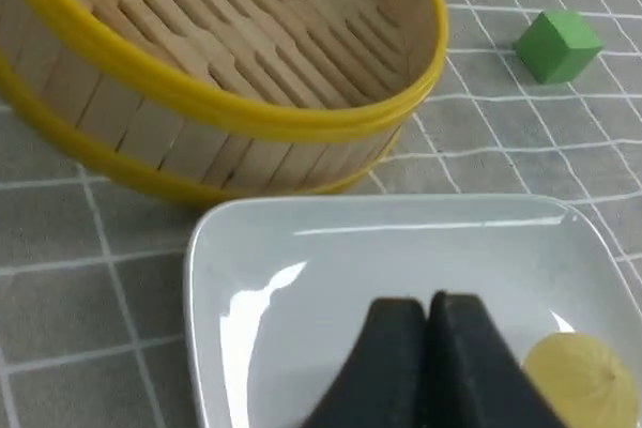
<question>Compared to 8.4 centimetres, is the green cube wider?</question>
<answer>no</answer>
